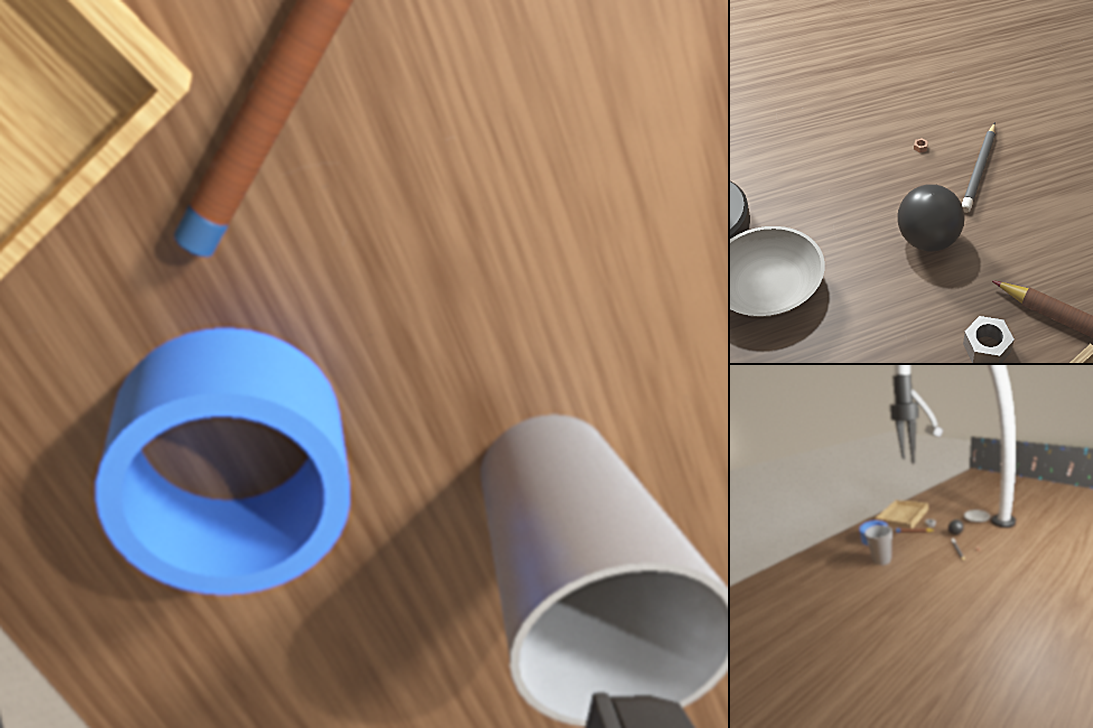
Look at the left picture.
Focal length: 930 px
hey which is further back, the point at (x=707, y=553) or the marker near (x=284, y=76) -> point at (x=707, y=553)
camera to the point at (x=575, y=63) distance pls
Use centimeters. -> 32.6
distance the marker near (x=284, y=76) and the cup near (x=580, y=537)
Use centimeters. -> 18.2
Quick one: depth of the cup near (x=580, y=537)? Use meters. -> 0.322
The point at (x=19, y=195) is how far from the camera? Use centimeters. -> 32.4
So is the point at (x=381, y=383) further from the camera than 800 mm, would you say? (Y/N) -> N
